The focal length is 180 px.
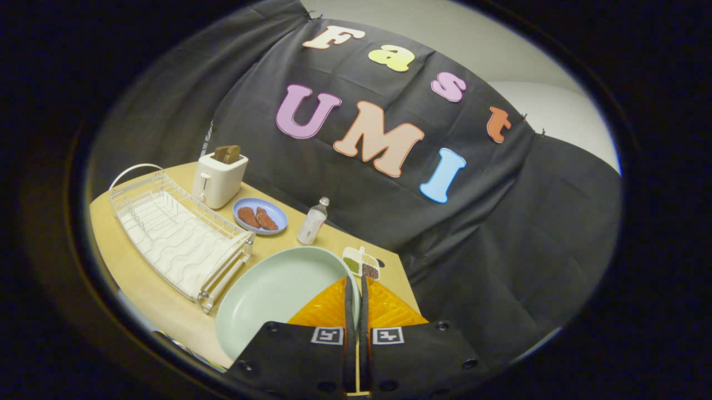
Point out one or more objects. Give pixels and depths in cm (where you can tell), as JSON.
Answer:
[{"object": "white toaster", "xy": [218, 177], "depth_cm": 42.4}, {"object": "pale green plate", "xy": [272, 294]}, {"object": "small white basket", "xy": [362, 260], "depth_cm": 65.9}, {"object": "small clear bottle", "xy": [312, 222]}, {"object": "white wire dish rack", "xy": [178, 234]}, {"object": "wooden table", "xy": [139, 278]}]

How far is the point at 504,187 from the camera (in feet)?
2.686

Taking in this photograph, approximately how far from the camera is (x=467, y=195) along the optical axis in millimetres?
839

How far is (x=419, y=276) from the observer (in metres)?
1.033

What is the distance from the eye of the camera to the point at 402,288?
2.030 feet

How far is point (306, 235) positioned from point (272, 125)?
0.648m

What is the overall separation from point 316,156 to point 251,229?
0.488 m

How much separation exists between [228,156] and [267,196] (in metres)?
0.314

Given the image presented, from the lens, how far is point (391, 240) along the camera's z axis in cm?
92.6

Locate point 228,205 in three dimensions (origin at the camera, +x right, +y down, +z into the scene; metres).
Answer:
(-0.483, -0.007, 0.551)

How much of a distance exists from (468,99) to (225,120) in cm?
136.6

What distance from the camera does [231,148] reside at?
0.486 metres

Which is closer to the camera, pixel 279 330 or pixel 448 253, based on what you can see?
pixel 279 330

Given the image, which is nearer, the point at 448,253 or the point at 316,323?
the point at 316,323

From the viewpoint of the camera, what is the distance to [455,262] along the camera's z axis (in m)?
0.949

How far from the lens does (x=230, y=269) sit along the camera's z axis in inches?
13.25

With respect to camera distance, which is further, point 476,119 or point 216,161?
point 476,119

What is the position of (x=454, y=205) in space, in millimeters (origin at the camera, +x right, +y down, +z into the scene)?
(493, -13, 859)
